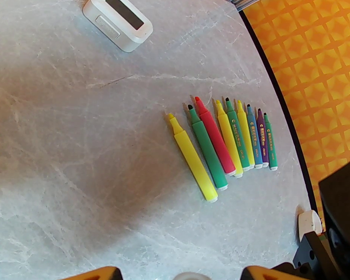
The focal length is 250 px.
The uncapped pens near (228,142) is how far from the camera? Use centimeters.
Looks like 37.0 centimeters.
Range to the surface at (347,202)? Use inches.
It's roughly 2.8 inches from the lens.
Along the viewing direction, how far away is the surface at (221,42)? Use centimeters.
It's roughly 48.4 centimeters from the lens.
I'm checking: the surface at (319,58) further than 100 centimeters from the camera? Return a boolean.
false
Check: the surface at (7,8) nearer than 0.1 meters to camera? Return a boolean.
false
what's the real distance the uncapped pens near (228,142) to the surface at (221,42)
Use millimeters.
My estimate is 234 millimeters.
